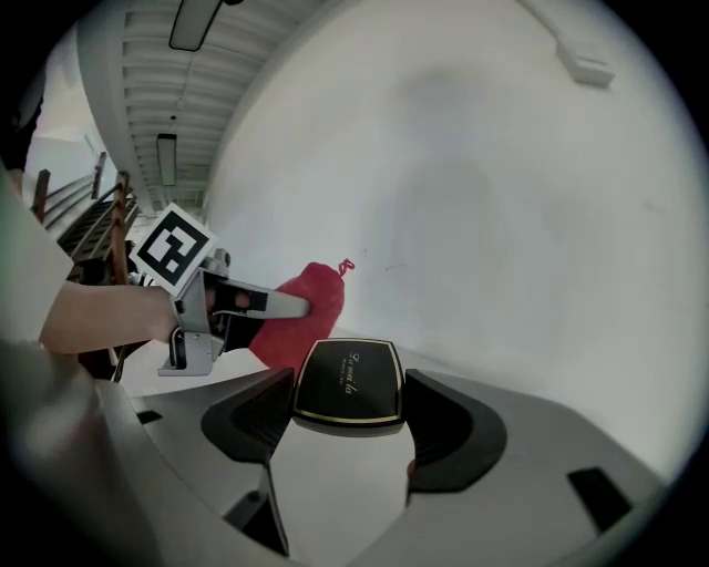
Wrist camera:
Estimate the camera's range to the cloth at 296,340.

Close to 0.192 metres.

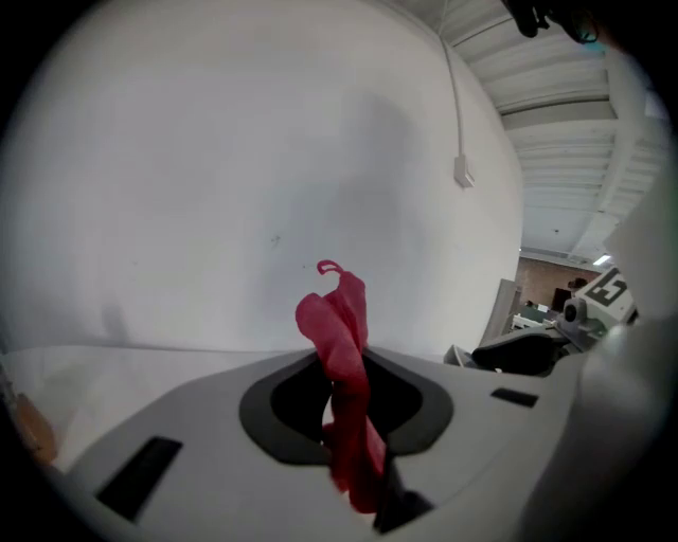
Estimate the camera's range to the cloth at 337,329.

Close to 0.095 metres.

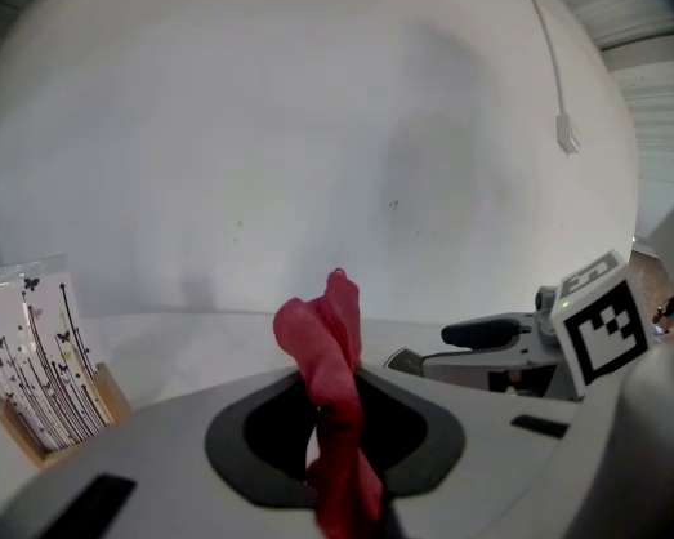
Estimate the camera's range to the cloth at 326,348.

Close to 0.093 metres.

